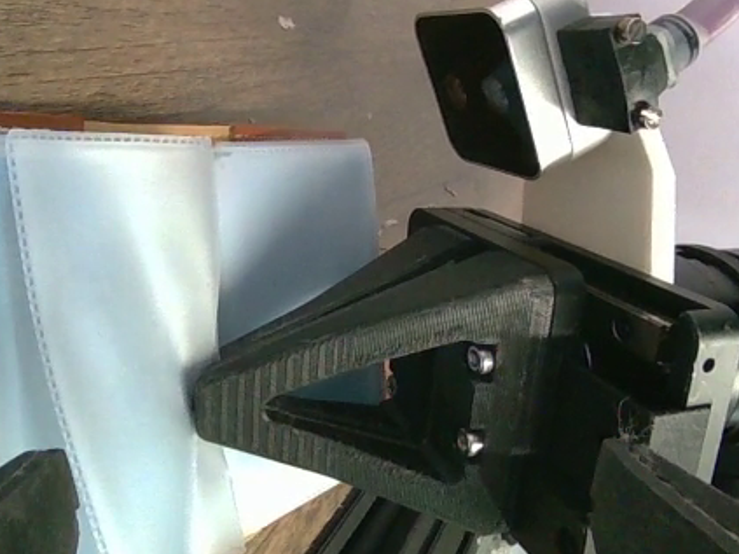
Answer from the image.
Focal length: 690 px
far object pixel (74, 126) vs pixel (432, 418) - Pixel (432, 418).
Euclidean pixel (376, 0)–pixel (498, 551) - 28.4 cm.
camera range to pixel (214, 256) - 15.3 cm.
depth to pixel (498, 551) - 37.5 cm.
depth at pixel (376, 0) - 26.8 cm.
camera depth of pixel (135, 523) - 13.0 cm.
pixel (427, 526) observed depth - 29.7 cm.
